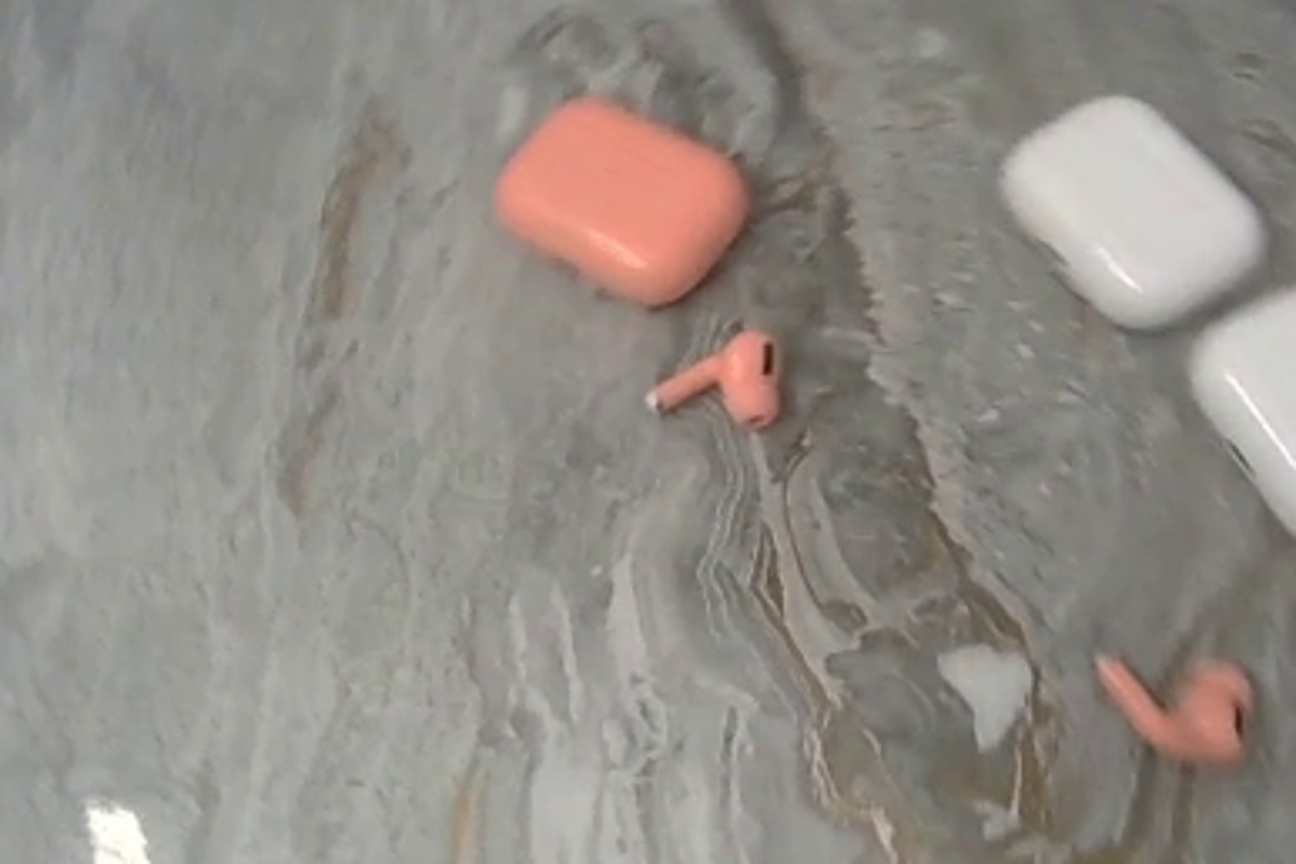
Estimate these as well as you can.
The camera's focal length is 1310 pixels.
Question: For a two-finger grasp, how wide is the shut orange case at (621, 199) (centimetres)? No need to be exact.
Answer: 6cm.

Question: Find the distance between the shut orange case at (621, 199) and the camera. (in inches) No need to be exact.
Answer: 12in.

